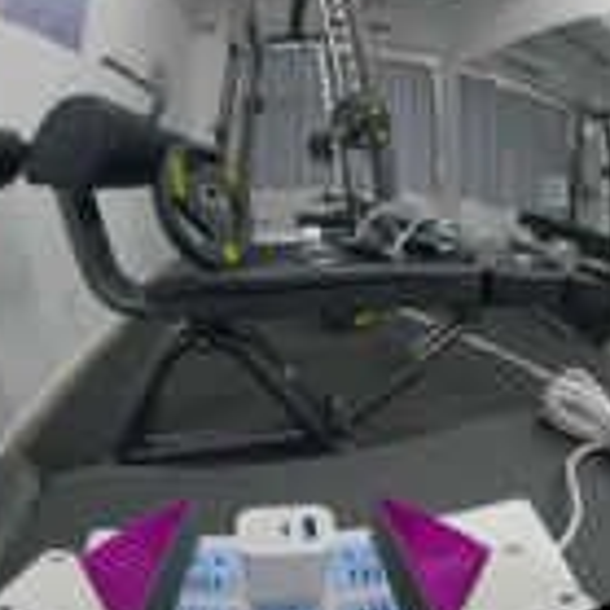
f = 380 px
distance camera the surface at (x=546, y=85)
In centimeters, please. 364.4 centimeters.
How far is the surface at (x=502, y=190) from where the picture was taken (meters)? 4.409 meters.
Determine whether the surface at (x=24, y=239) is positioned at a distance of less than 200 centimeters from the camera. Yes.
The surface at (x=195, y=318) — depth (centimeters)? 66.1 centimeters.
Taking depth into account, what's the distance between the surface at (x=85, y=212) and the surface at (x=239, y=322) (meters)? 0.426 meters.
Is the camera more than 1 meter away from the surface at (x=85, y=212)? No.
